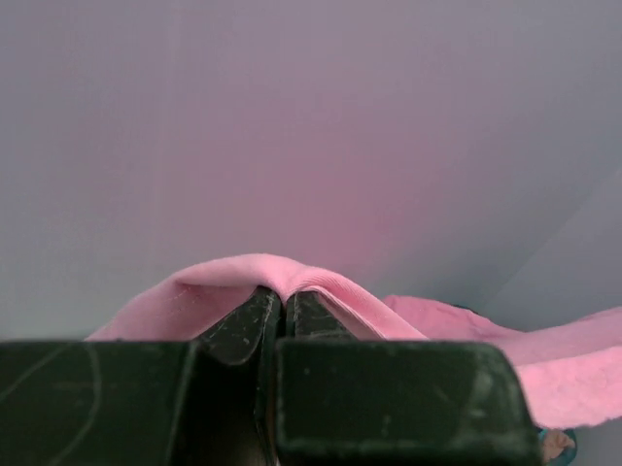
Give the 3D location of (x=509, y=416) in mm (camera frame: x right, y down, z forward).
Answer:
(17, 15, 31)

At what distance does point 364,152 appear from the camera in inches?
22.20

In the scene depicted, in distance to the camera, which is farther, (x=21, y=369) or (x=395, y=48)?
(x=395, y=48)

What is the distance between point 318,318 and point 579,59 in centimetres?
67.3

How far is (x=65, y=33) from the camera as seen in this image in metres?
0.365

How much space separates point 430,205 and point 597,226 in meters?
0.386

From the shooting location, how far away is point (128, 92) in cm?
41.8

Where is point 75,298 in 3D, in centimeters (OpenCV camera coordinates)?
(-36.0, 9.8, 59.6)

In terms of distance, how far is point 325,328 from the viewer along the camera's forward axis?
8.8 centimetres

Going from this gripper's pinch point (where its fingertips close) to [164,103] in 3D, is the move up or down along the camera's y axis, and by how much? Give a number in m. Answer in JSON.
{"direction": "up", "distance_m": 0.170}

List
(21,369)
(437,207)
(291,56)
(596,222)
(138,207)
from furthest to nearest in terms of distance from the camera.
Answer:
(596,222) > (437,207) > (138,207) > (291,56) > (21,369)

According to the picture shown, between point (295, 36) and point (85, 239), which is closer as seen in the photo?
point (295, 36)

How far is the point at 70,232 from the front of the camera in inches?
20.24

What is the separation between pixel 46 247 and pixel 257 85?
0.361 metres

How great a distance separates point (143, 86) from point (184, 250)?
0.257 meters

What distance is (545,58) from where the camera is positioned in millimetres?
539

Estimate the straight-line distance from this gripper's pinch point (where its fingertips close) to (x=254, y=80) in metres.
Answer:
0.363

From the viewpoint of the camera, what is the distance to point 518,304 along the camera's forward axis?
2.982 feet

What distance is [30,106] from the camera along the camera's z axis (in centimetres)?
39.8

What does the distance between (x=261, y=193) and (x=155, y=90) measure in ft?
0.657

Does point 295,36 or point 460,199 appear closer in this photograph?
point 295,36

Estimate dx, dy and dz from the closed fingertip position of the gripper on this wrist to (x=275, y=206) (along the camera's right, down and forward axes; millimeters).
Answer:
(-38, -63, 436)

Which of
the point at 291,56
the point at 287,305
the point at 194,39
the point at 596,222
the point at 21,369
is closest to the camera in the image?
the point at 21,369

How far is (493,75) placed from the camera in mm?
533

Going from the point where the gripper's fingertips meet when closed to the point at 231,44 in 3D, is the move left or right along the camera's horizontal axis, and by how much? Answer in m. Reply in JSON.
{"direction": "left", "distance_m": 0.073}

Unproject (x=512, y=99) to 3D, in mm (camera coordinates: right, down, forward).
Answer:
(317, -208, 572)

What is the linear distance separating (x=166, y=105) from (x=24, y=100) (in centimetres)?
14.0
